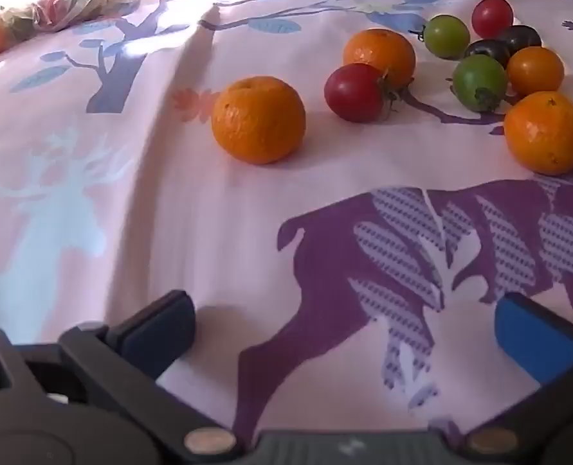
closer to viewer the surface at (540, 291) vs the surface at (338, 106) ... The surface at (540, 291).
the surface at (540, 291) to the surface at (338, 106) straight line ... 12.1 centimeters.
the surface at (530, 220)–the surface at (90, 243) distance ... 17.2 centimeters.
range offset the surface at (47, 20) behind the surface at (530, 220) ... 17.6 centimeters.
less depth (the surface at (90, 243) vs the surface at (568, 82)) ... The surface at (90, 243).
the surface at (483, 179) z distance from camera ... 18.8 centimeters.
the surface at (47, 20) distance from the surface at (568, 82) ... 40.0 centimeters.
